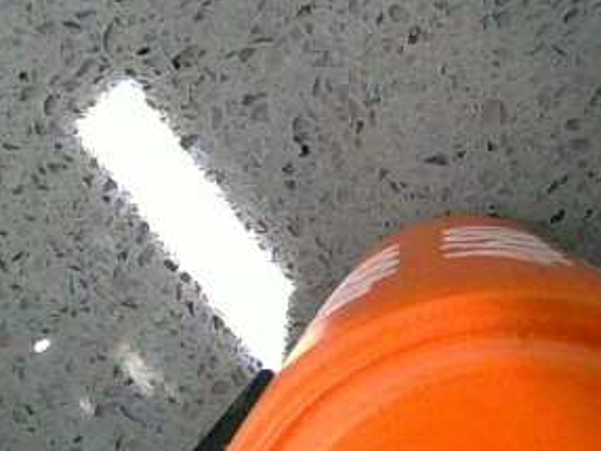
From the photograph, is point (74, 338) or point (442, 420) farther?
point (74, 338)

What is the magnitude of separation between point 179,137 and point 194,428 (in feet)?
0.159

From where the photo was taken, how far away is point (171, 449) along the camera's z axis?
0.468 ft

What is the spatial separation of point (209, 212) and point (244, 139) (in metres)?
0.013

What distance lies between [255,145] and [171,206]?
0.057 feet

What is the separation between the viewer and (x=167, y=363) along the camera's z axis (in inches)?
5.59

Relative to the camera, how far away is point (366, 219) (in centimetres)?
13.5

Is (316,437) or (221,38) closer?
(316,437)

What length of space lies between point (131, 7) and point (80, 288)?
47mm

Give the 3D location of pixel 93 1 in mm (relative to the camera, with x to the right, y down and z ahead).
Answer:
(-34, -37, 141)

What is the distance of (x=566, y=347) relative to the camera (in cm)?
5.9

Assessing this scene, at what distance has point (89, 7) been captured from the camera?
0.141m

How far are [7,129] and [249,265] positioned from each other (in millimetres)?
47

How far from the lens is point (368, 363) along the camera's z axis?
0.204 ft

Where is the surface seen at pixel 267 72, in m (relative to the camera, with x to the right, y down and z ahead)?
(-0.005, -0.025, 0.136)

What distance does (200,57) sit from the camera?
0.138m

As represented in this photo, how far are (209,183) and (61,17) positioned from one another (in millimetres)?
37

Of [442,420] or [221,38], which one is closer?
[442,420]

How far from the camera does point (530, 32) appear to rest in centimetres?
12.9

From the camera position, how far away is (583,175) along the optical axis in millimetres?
129

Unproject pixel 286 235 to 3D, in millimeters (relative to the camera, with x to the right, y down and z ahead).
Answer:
(-2, 2, 137)
